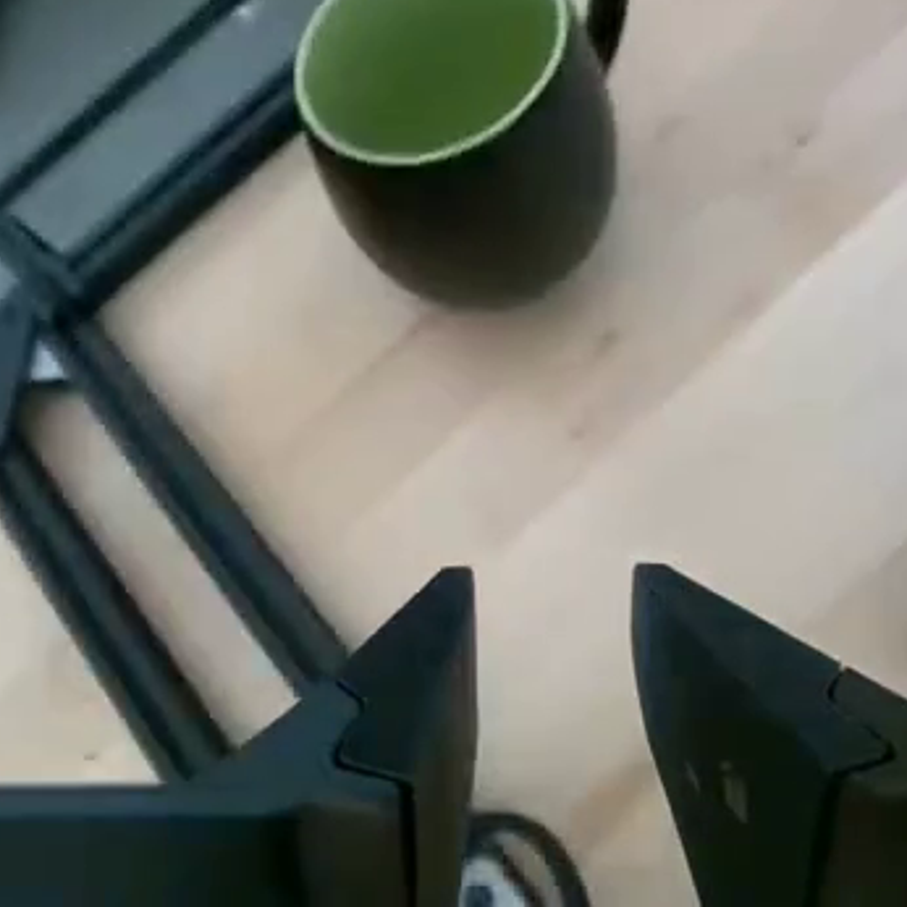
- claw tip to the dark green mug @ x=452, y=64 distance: 0.199 m
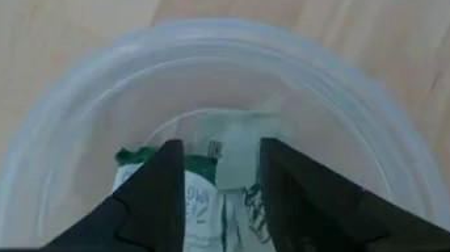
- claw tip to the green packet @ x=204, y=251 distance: 0.039 m
